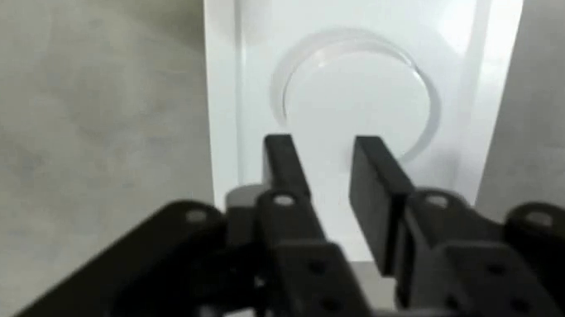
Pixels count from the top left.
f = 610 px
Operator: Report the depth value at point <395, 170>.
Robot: Roughly 14.9 cm.
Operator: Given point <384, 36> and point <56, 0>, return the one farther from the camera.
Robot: Point <56, 0> is further away.
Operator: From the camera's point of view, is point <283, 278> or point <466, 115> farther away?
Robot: Point <466, 115>, it's more distant.
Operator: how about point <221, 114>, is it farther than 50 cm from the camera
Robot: No.
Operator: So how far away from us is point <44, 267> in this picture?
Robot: Its depth is about 49.6 cm.
